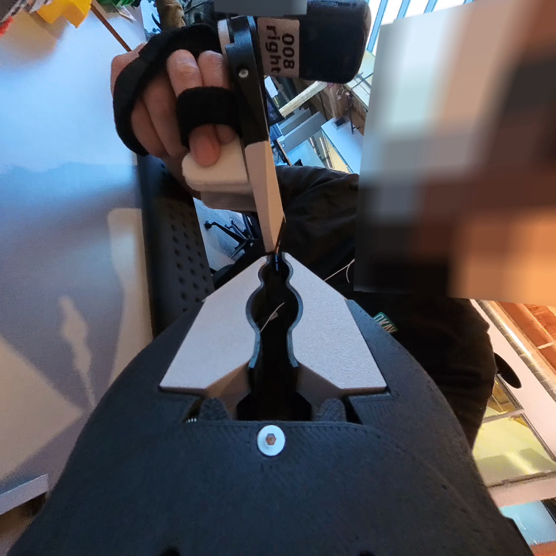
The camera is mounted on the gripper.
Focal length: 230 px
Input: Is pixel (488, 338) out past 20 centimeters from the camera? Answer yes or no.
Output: Yes.
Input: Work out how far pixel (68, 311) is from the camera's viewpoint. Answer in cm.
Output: 17.8 centimeters.
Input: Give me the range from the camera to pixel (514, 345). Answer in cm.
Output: 377.8 centimeters.
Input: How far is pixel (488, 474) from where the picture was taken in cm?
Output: 388.7 centimeters.
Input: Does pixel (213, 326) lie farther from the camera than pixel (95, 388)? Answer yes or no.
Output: No.
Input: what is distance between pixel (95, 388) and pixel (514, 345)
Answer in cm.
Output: 545.1 centimeters.
